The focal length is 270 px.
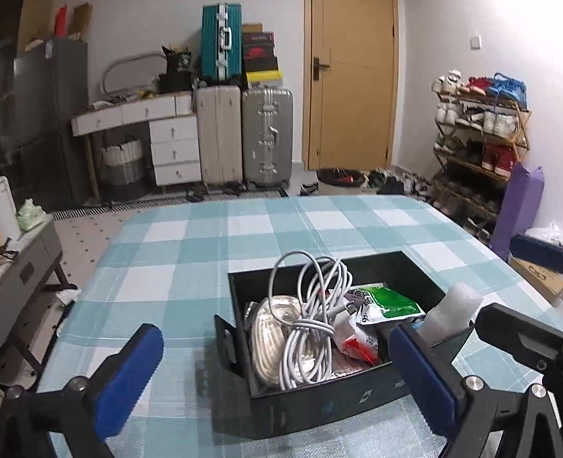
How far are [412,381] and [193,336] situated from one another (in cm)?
22.3

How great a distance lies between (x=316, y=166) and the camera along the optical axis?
249.0cm

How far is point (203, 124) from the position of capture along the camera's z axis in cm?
169.4

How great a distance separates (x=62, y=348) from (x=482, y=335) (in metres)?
0.357

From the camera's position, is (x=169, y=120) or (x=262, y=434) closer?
(x=262, y=434)

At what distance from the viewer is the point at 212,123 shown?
169.8 cm

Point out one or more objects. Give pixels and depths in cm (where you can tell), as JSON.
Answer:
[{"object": "black box", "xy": [322, 403], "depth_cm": 14.4}, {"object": "glossy green packet", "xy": [388, 304], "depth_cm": 21.2}, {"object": "wooden door", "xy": [351, 65], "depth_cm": 207.3}, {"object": "coiled white cable", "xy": [309, 320]}, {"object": "teal checked tablecloth", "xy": [191, 263], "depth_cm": 36.3}, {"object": "shoe rack", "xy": [480, 149], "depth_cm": 127.8}]

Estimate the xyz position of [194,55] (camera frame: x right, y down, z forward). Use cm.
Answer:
(-61.8, -127.6, 159.4)

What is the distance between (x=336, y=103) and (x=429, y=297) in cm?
237.5

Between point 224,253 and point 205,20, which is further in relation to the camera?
point 205,20

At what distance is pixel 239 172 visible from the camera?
1.902 meters

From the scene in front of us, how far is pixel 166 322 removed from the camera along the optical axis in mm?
258

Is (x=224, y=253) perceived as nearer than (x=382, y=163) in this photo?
Yes

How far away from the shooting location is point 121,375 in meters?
0.065

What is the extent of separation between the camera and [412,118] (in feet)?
7.150

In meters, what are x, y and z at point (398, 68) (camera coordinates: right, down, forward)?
(1.128, -1.571, 2.106)

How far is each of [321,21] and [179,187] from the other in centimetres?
187.8

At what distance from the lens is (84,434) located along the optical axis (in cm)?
3.6
